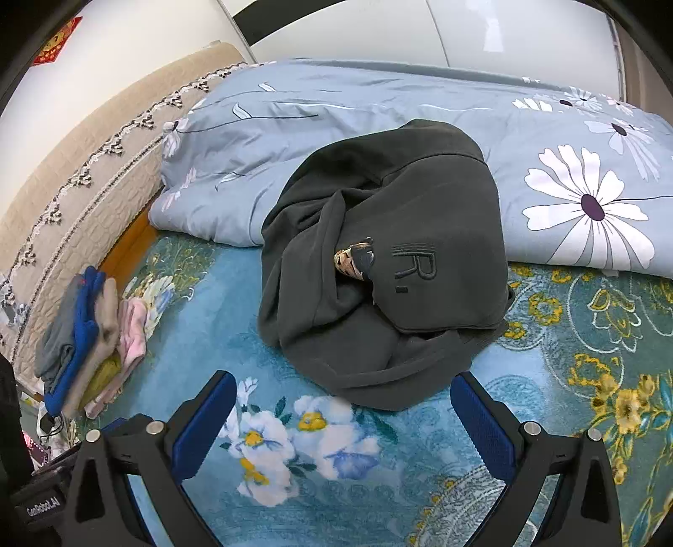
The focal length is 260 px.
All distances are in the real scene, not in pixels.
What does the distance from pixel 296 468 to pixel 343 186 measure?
327 millimetres

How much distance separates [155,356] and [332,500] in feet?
1.311

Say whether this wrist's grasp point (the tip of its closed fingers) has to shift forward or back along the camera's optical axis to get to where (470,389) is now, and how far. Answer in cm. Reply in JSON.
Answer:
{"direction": "back", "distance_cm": 4.1}

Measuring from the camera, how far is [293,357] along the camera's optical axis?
0.246 metres

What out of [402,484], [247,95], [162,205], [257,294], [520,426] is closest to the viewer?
[520,426]

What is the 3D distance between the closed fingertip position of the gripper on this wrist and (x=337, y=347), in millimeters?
106

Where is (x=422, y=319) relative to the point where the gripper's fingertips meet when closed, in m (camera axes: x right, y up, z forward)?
(0.064, 0.016, 0.069)

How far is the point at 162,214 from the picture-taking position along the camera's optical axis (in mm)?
608

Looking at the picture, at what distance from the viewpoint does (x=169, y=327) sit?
0.411 metres

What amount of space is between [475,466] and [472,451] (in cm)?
1.4

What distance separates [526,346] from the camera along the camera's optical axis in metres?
0.183

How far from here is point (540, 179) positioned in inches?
8.46

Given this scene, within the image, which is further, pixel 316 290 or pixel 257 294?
pixel 257 294

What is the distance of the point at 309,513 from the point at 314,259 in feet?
0.836

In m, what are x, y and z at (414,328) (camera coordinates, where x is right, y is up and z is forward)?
(0.061, -0.028, 0.205)

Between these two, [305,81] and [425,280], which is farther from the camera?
[305,81]

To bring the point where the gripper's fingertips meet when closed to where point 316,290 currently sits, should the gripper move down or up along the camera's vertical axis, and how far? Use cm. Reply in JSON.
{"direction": "up", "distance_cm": 4.0}

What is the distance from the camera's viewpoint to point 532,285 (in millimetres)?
207

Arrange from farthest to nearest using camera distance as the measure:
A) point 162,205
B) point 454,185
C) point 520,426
point 162,205 → point 454,185 → point 520,426

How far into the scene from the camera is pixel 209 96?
22.75 inches

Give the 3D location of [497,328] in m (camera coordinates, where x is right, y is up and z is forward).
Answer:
(0.144, -0.032, 0.204)

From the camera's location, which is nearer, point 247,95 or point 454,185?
point 454,185

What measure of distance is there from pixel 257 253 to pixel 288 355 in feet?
0.779

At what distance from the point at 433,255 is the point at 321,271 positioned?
105 mm

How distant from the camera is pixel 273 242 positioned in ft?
1.120

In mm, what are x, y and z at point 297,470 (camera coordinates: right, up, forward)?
(-42, -173, 208)

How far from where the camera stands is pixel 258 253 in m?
0.425
